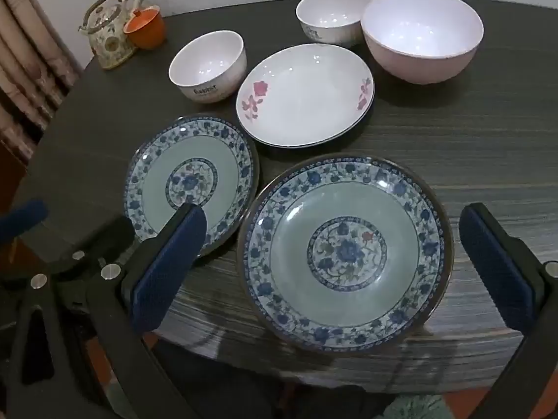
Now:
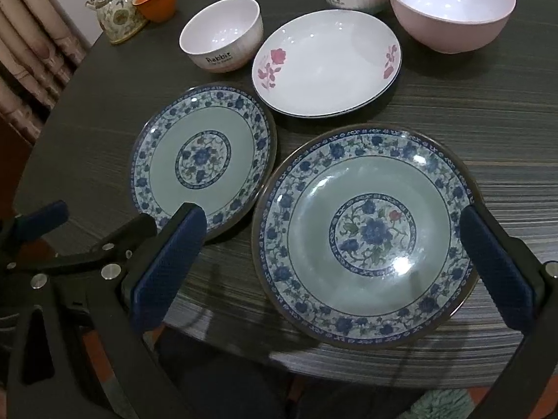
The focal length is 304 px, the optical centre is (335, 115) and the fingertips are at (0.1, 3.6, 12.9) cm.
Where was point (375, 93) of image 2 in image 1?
[349, 124]
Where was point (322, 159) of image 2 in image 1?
[300, 185]
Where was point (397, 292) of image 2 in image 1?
[369, 305]
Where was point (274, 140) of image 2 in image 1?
[256, 168]
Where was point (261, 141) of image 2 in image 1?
[245, 168]
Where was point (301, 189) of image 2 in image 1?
[282, 213]
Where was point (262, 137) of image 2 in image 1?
[246, 164]
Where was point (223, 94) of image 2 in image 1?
[210, 124]
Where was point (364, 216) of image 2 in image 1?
[339, 237]
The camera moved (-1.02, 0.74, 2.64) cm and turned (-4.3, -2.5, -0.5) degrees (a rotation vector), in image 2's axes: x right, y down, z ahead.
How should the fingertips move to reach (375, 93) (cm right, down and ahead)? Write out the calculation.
Match in image 1: (349, 124)
Lens distortion: small
Without the rotation = (349, 124) rotated by (4.3, 2.5, 0.5) degrees = (362, 101)
Parallax in x = 362 - 375 = -13 px
Pixels from centre = 362 - 335 = 27 px
Depth = (focal length * move right - pixels from centre * move ahead) / parallax = (304 * (-1.02) - 27 * 2.64) / (-13) = (-310.08 - 71.28) / (-13) = -381.36 / (-13) = 29.3 cm
Right of the camera = (x - centre x) * depth / focal length = (375 - 335) * 29.3 / 304 = 3.9 cm
Down from the camera = (y - centre y) * depth / focal length = (93 - 115) * 29.3 / 304 = -2.1 cm
From the fingertips = (right, down, depth) - fingertips = (3.9, -2.1, 29.3) - (0.1, 3.6, 12.9) = (3.8, -5.7, 16.4) cm
Is that point where the fingertips would close? no
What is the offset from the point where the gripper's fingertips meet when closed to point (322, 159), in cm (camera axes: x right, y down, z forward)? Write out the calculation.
Match in image 1: (300, 185)
Lens distortion: small
Without the rotation = (300, 185) rotated by (4.3, 2.5, 0.5) degrees = (313, 161)
Parallax in x = 313 - 322 = -9 px, too small to triangulate
Estimated depth ≈ 27.3 cm
Right of the camera = (x - centre x) * depth / focal length = (322 - 335) * 27.3 / 304 = -1.2 cm
Down from the camera = (y - centre y) * depth / focal length = (159 - 115) * 27.3 / 304 = 4.0 cm
From the fingertips = (right, down, depth) - fingertips = (-1.2, 4.0, 27.3) - (0.1, 3.6, 12.9) = (-1.3, 0.4, 14.4) cm
Is that point where the fingertips would close? no
